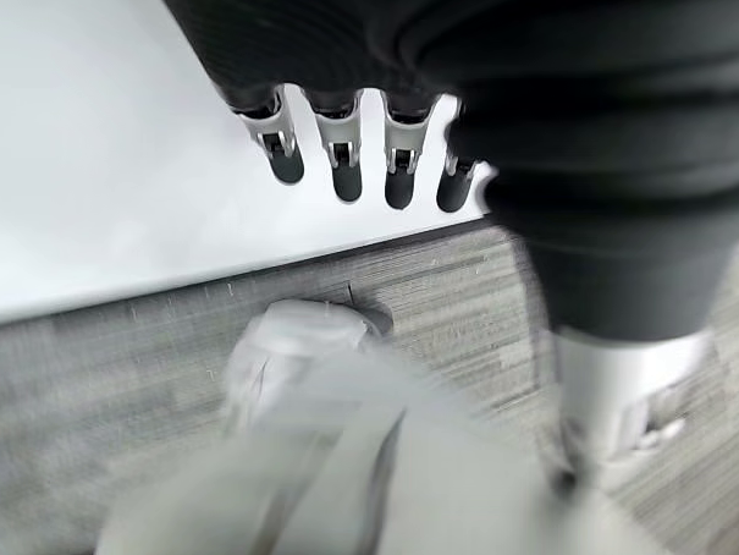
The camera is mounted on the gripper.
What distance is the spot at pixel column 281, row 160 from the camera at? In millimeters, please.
150mm.
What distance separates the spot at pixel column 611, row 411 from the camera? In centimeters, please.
6.5cm.
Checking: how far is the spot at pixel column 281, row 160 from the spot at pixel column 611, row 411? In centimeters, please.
13.2cm.
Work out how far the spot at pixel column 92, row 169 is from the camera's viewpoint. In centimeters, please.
22.6cm.
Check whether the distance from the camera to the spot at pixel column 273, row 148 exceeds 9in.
No.
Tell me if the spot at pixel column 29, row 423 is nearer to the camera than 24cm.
No.
